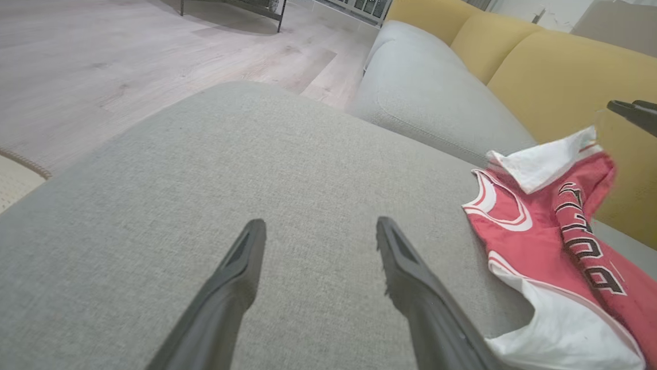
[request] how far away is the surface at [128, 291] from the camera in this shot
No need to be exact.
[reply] I'd say 16 cm.
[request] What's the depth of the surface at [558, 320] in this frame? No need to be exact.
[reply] It's 20 cm away.
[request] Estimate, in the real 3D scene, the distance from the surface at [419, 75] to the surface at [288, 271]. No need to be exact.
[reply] Roughly 88 cm in a straight line.
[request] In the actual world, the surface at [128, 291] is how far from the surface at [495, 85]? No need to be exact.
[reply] Looks like 157 cm.
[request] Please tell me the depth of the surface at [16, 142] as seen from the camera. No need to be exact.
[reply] Looks like 61 cm.
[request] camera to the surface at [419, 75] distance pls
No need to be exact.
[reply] Around 91 cm.
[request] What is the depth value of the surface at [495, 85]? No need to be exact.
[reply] 133 cm from the camera.
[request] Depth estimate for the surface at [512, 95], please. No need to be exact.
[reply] Roughly 116 cm from the viewpoint.
